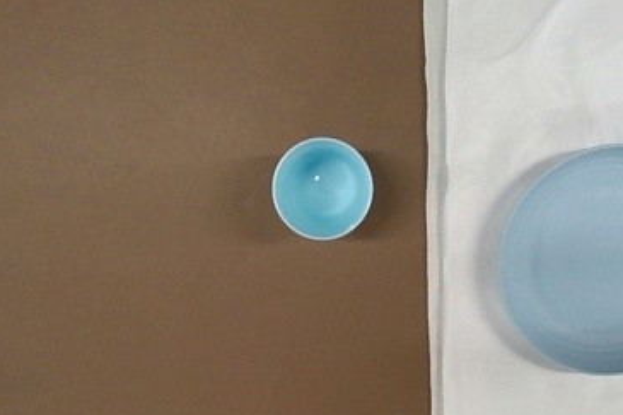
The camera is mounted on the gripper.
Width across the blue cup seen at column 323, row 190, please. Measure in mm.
83 mm
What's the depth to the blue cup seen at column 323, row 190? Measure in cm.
57.6 cm
